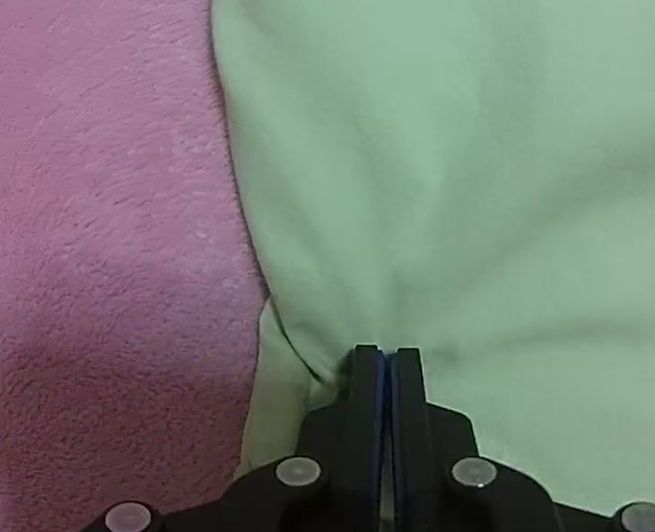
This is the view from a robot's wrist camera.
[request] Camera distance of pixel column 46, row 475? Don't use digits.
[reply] One hundred sixteen millimetres
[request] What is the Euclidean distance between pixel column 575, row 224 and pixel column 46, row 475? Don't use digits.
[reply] One hundred forty-six millimetres
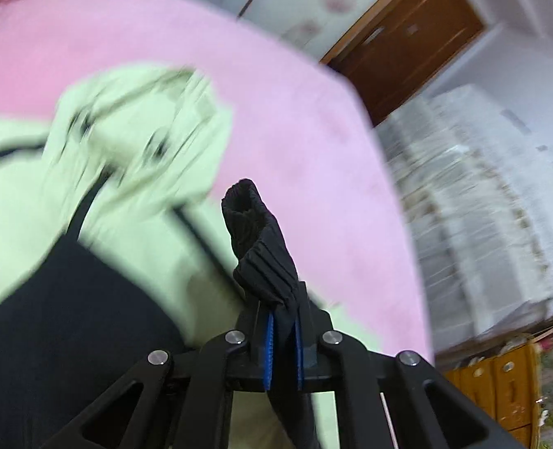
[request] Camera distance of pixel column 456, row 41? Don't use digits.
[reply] One thousand four hundred seventy-seven millimetres
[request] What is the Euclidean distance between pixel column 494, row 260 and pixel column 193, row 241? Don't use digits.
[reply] One thousand one hundred eighty-six millimetres
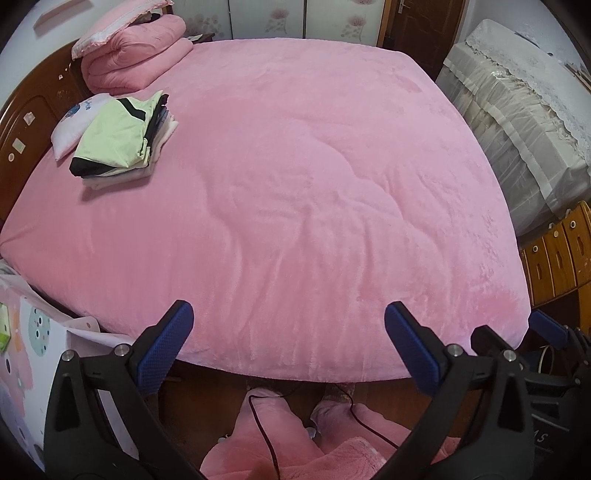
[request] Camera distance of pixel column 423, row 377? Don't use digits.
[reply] Seventy-three millimetres
